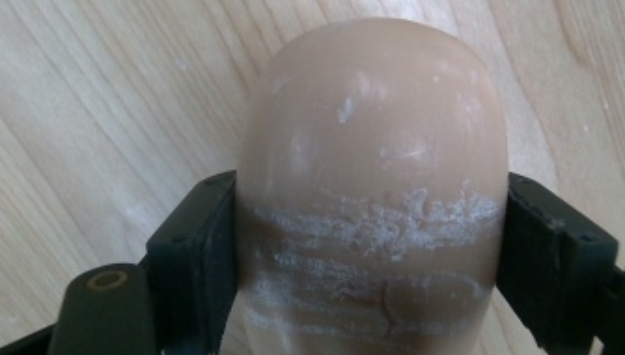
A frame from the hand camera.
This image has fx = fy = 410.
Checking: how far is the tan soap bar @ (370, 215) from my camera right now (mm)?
71 mm.

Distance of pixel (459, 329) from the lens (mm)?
79 mm.

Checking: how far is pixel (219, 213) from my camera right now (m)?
0.077 m.

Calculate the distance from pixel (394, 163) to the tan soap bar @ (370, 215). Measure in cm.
1.0 cm.

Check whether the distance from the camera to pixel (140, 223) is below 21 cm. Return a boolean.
True

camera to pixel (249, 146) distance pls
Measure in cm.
7.9 cm.

